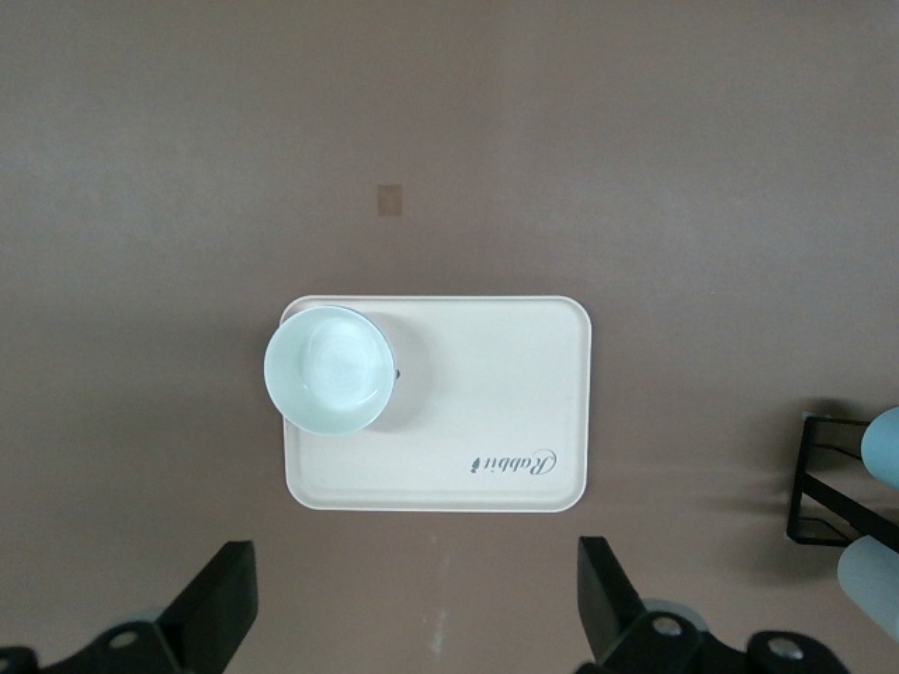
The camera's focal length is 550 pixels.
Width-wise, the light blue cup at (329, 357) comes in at 4.7 inches.
